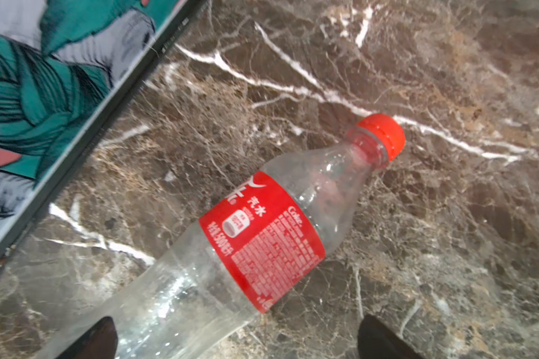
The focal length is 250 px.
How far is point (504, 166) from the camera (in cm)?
18.4
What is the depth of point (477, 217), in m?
0.177
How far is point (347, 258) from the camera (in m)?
0.175
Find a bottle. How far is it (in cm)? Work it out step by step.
Position in the image: (243, 254)
Endpoints: (199, 219), (270, 306)
Size in pixels = sqrt((270 - 199)^2 + (306 - 219)^2) = 112 px
Actual size: about 5.7 cm
Depth = focal length * actual size / size in pixels = 250 * 5.7 / 112 = 12.7 cm
